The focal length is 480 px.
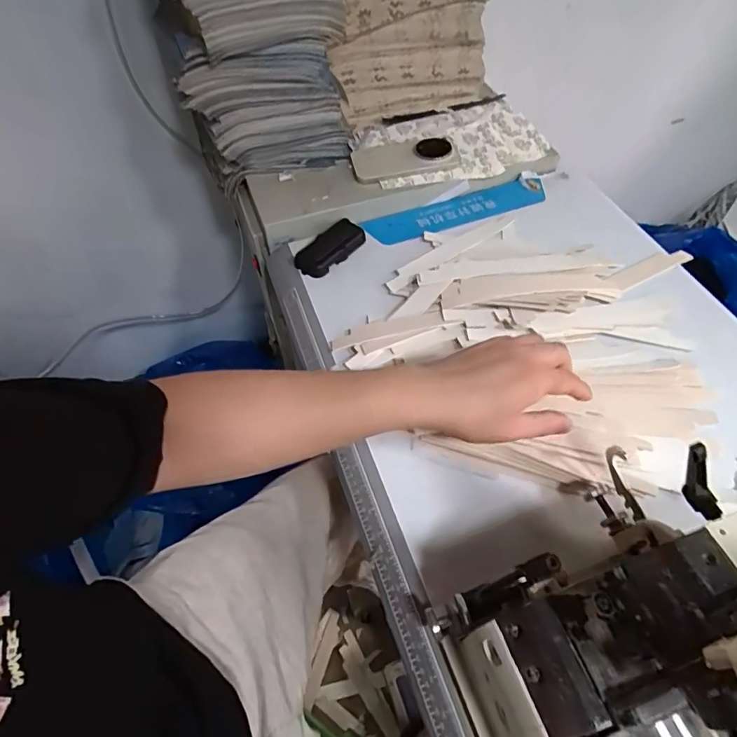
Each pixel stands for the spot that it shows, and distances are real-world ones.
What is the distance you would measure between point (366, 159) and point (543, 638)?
67.2cm

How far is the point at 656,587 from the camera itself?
1.024ft

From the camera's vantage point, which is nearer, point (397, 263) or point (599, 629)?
point (599, 629)

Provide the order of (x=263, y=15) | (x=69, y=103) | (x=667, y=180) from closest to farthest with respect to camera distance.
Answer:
1. (x=263, y=15)
2. (x=69, y=103)
3. (x=667, y=180)

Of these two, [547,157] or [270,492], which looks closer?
[270,492]

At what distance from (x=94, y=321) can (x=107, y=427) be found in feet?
3.151

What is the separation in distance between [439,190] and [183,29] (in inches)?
15.21

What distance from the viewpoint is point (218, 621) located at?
50.0 centimetres

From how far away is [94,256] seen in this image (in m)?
1.060

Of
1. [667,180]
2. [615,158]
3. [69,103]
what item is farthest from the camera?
[667,180]

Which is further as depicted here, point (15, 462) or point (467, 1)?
point (467, 1)

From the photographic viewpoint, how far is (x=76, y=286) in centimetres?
110.4

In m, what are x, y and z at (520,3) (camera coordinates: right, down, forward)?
(0.252, -0.603, 0.802)

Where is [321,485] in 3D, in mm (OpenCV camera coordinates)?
(-63, 159, 657)

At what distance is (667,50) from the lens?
1141mm

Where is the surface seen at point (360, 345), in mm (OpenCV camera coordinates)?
(-10, -28, 587)

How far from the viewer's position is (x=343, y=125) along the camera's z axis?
746 mm

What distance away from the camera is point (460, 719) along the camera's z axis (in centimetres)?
38.7

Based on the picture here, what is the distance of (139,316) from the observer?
1144 millimetres

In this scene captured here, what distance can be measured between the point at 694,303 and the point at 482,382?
1.281 ft

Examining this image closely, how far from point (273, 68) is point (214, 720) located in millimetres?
705

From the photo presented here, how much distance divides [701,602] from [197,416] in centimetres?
36.0

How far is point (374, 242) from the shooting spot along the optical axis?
2.294 feet
